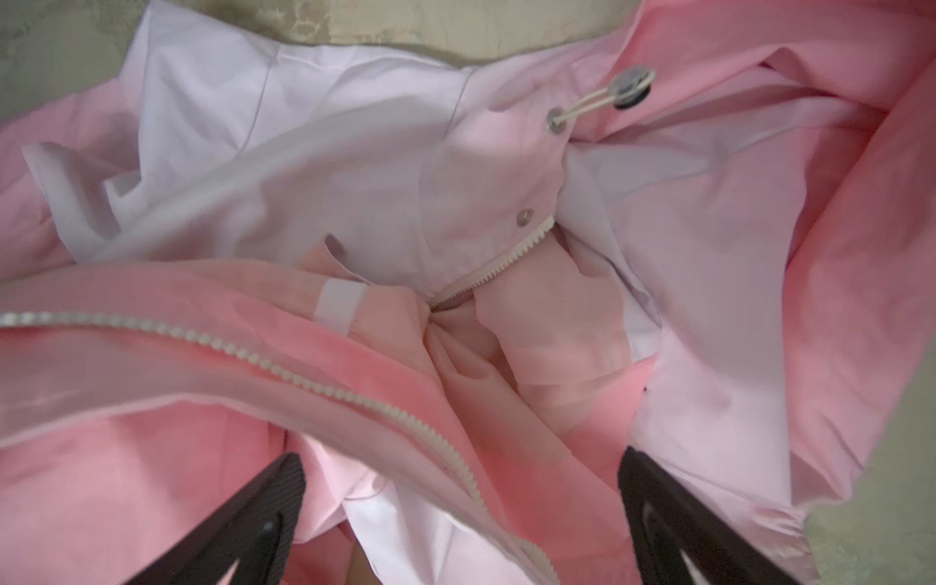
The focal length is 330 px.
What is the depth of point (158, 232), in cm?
23.1
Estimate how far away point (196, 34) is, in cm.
23.4
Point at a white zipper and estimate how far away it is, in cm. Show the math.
Position in the image: (473, 281)
Endpoints: (432, 308), (554, 223)
Size in the image = sqrt((554 - 432)^2 + (308 - 223)^2) = 149 px
Actual size ≈ 8.6 cm
Depth = focal length * actual size / size in the image = 330 * 8.6 / 149 = 19.0 cm
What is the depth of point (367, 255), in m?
0.219
